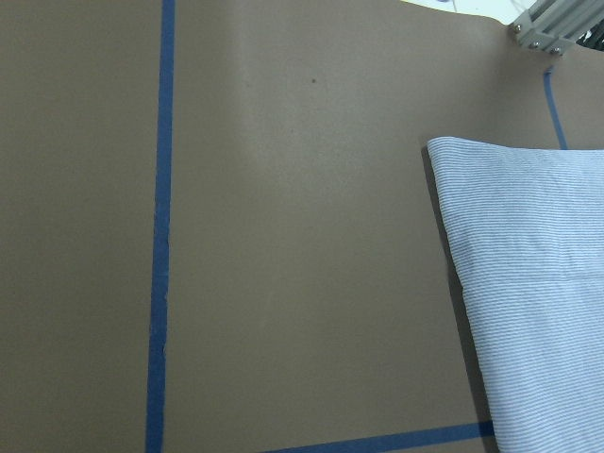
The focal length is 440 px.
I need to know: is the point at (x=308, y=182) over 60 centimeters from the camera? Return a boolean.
false
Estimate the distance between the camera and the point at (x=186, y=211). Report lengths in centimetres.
29.7 centimeters
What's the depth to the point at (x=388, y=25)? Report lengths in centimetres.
42.8 centimeters
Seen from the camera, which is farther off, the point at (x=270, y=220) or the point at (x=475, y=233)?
the point at (x=475, y=233)
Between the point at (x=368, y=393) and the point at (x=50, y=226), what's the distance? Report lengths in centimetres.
22.9 centimeters
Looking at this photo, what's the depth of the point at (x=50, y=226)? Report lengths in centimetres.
26.6 centimeters
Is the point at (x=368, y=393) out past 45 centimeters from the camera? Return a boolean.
false
